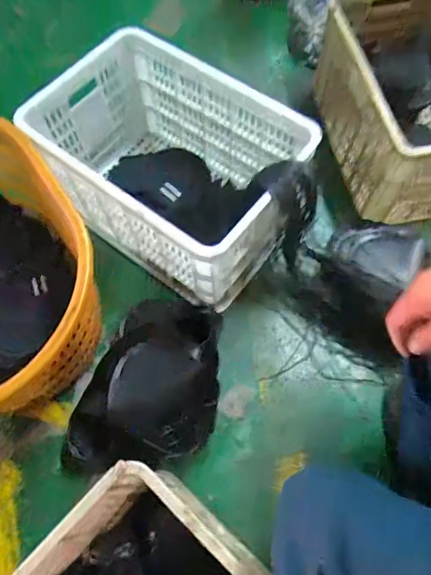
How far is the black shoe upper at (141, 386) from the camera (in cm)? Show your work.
Edge pixels: (154, 298), (154, 469)
Real size ≈ 34.6 cm
Apparent size = 469 - 298 = 171 px
Focal length ≈ 420 px
Depth = focal length × real size / apparent size = 420 × 34.6 / 171 = 85.0 cm
